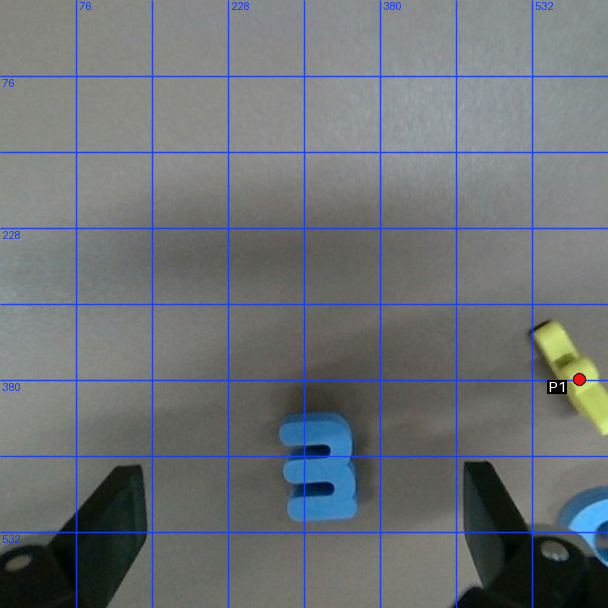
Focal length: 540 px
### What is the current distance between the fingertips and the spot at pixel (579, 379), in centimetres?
8.8 cm

